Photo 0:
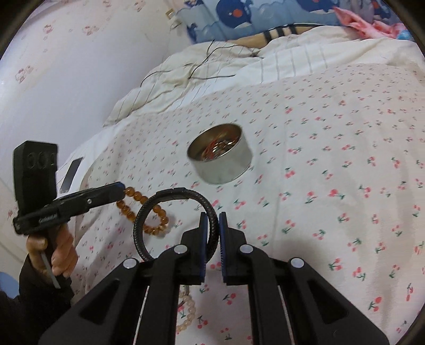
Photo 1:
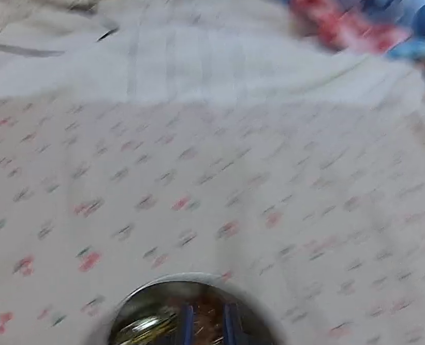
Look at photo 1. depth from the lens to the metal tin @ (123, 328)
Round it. It's about 14 centimetres away.
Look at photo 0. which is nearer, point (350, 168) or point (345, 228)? Point (345, 228) is the nearer one.
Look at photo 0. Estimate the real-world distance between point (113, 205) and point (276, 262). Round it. It comes to 43 centimetres.
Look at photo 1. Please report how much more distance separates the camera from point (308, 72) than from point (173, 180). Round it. The gap is 27 centimetres.
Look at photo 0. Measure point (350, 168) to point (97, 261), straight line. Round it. Best guess: 47 centimetres.
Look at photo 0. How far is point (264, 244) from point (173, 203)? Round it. It comes to 16 centimetres.
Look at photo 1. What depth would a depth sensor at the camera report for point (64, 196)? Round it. Maybe 23 centimetres.
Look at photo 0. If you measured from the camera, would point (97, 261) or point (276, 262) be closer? That would be point (276, 262).
